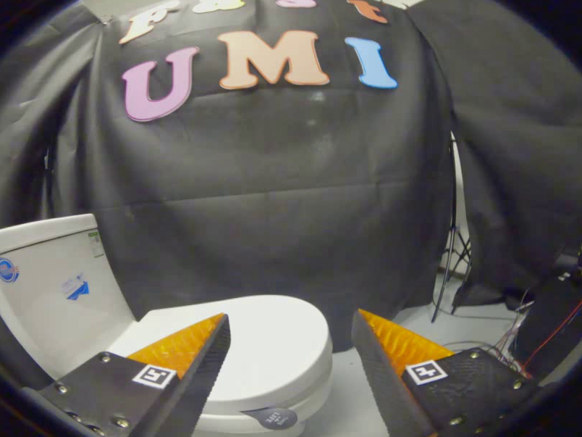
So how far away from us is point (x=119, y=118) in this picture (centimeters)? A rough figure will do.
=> 57
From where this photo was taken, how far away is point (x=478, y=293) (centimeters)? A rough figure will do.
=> 86
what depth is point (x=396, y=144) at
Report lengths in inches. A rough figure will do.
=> 27
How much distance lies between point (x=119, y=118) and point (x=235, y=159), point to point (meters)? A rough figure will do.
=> 0.47
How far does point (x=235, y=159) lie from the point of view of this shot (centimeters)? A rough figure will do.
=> 63
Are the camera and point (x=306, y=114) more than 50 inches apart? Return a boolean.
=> False
